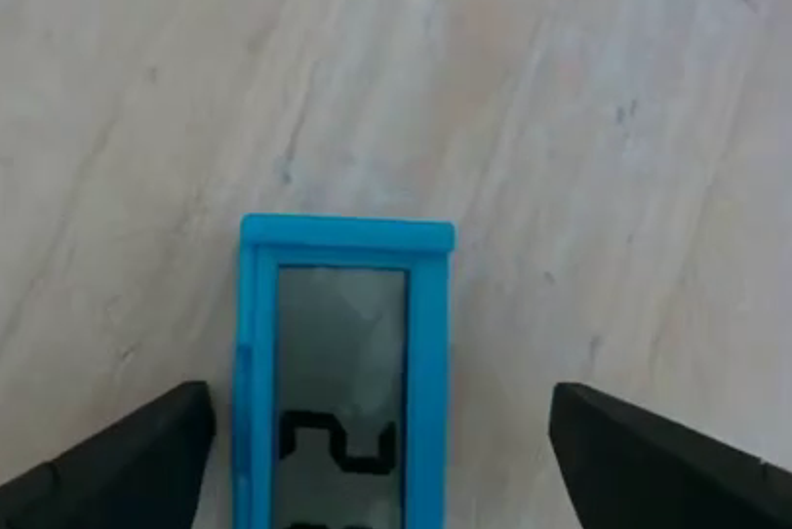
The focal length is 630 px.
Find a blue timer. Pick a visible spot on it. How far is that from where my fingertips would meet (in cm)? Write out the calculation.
Where the fingertips would meet: at (374, 404), depth ≈ 11.0 cm
Blue timer: at (342, 284), depth ≈ 9.4 cm
Forward = object depth − fingertip depth = 9.4 − 11.0 = -1.6 cm
Right of the fingertips ≈ -0.6 cm
Down from the fingertips ≈ -2.0 cm
Straight-line distance = √(forward² + right² + down²) = √((-1.6)² + (-0.6)² + (-2.0)²) = 2.6 cm
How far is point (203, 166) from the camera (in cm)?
9.7
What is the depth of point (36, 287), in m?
0.094
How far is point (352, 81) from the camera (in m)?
0.100
